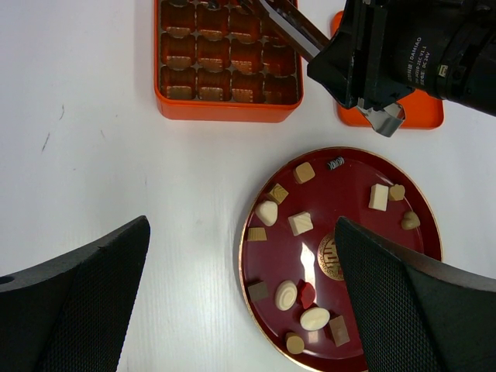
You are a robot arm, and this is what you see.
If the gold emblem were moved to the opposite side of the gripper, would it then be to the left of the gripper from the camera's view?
yes
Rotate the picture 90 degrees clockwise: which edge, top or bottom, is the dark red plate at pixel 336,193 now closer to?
bottom
